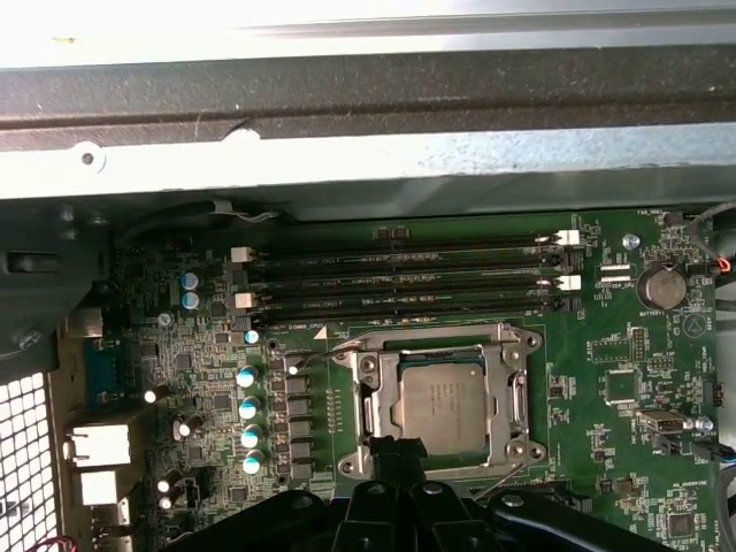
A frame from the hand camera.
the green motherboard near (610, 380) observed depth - 22.6 centimeters.
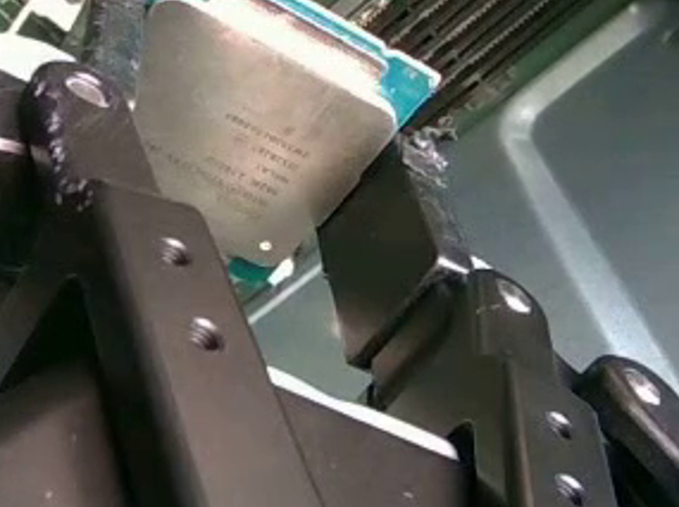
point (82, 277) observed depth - 8.4 centimeters.
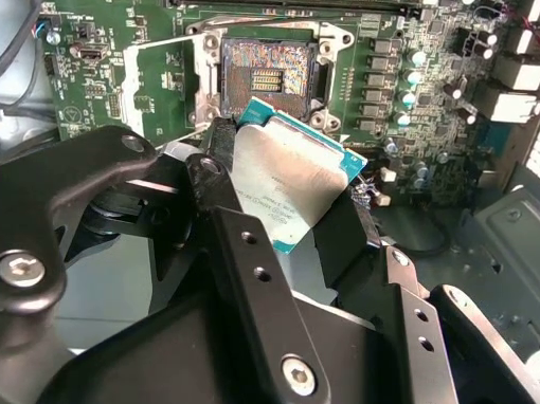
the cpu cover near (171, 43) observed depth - 25.7 centimeters.
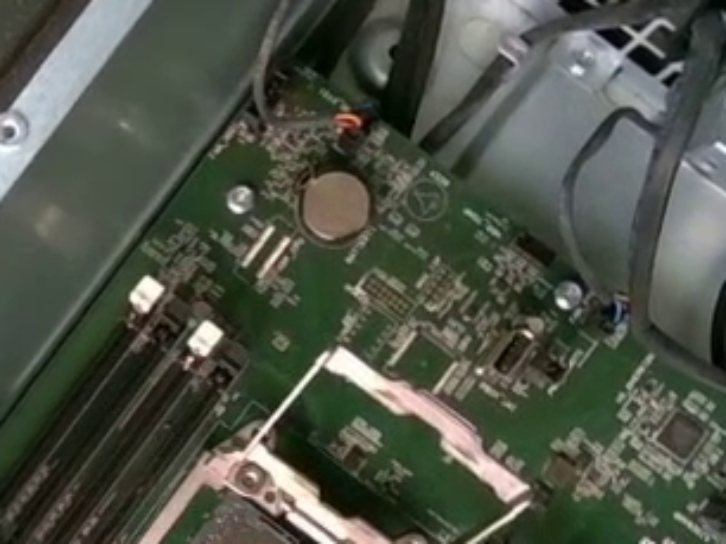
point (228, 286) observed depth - 27.7 centimeters.
